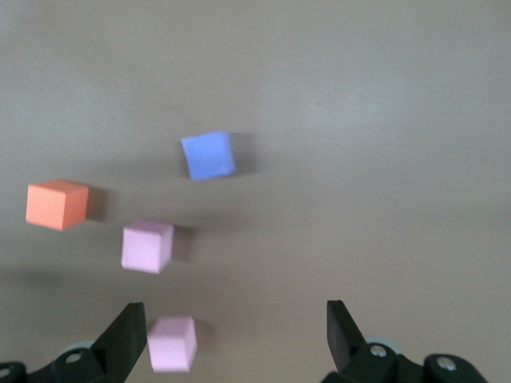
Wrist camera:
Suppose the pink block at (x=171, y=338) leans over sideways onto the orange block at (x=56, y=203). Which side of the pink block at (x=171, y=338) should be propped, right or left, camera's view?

left

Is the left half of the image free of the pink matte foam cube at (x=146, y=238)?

no

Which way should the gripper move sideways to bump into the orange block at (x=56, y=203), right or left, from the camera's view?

left

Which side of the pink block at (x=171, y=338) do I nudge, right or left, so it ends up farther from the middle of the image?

right

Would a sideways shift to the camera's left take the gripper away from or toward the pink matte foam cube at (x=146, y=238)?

toward

